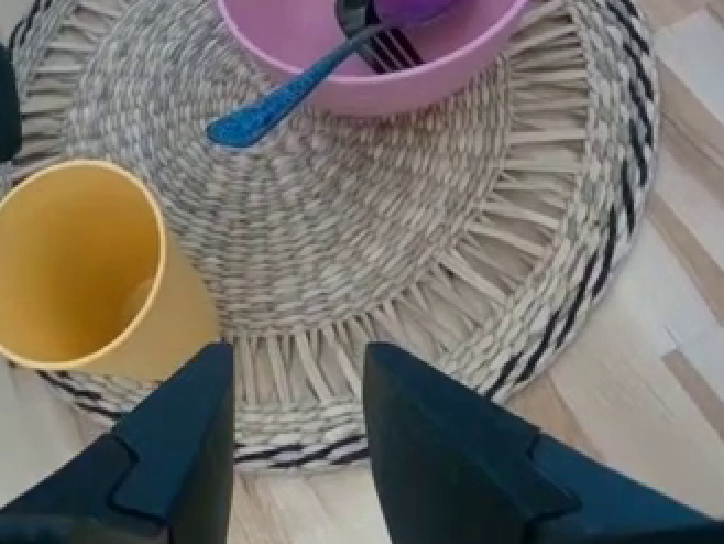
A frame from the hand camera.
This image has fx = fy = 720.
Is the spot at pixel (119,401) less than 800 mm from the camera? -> yes
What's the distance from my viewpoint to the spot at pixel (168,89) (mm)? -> 406 mm
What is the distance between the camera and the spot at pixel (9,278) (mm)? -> 270 mm
